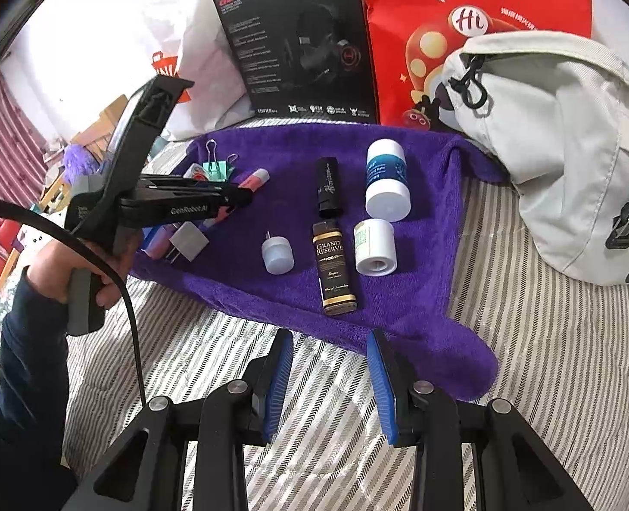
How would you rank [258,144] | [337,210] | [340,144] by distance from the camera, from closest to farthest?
[337,210] → [340,144] → [258,144]

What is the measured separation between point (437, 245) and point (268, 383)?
0.502 feet

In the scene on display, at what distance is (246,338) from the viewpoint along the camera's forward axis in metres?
0.19

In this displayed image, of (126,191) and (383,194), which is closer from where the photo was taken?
(126,191)

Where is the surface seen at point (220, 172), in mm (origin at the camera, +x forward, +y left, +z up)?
(302, 117, 102)

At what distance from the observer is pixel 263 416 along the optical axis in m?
0.07

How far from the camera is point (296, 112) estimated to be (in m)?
0.36

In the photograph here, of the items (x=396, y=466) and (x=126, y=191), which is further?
(x=126, y=191)

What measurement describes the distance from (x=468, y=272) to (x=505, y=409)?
5.52 inches

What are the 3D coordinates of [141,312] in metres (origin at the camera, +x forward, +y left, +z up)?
(0.235, 0.185, -0.057)

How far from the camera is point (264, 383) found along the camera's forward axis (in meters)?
0.08

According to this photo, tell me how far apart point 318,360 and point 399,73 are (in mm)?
285

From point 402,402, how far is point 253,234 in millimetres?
204

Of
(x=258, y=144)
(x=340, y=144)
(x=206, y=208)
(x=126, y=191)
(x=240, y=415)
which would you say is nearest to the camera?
(x=240, y=415)

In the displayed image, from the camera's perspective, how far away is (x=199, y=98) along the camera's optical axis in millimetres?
339

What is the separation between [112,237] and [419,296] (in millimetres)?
217

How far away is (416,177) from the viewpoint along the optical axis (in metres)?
0.23

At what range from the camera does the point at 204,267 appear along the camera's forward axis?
237 millimetres

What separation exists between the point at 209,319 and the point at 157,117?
16.3cm

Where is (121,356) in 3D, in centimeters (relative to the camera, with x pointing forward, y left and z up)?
(21.0, 20.5, -10.2)

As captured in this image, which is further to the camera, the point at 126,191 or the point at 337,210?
the point at 337,210

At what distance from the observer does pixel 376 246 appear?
6.75 inches

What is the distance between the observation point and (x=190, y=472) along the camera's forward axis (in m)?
0.13
